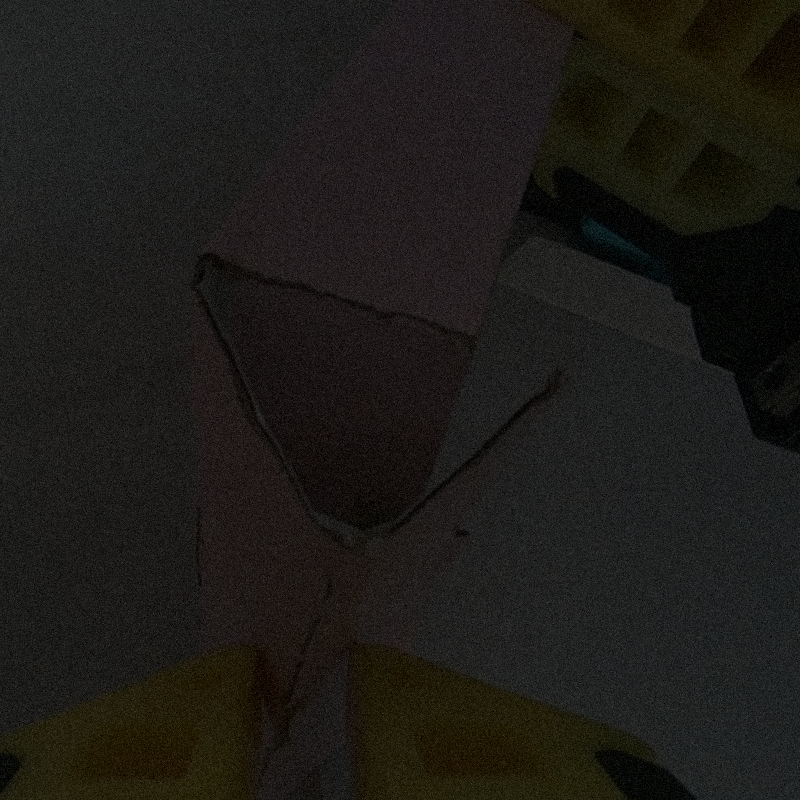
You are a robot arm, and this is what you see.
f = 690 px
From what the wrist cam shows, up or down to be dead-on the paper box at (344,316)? Up.
